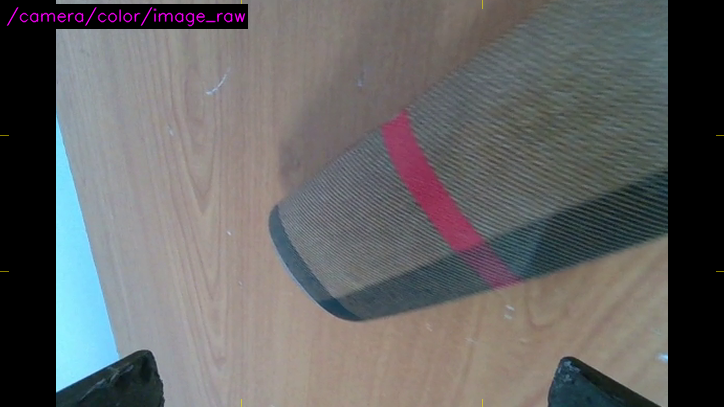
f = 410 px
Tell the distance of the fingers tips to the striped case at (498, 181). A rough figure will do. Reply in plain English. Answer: The gap between the jaw tips and the striped case at (498, 181) is about 2 inches.
